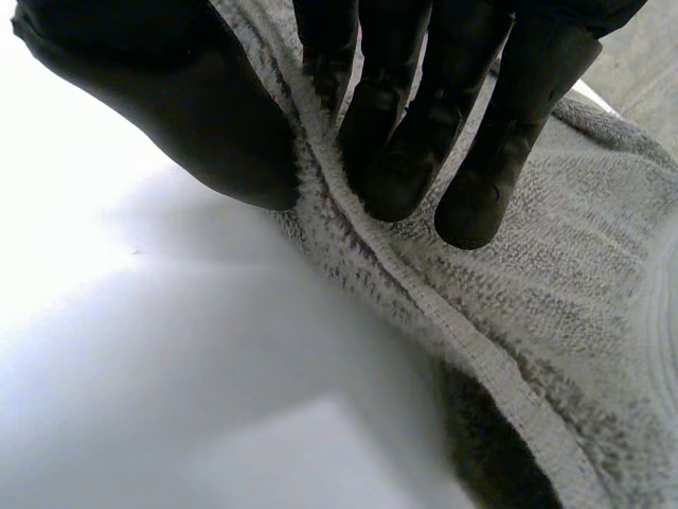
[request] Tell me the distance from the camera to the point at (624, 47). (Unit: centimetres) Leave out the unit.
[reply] 52.4
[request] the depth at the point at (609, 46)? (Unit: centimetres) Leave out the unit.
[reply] 53.7
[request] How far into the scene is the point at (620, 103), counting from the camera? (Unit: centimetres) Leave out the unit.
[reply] 53.3
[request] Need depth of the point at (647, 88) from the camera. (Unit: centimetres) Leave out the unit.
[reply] 51.1
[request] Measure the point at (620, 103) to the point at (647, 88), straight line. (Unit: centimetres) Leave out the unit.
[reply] 3.1
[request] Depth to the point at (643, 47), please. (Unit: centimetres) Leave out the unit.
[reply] 50.9
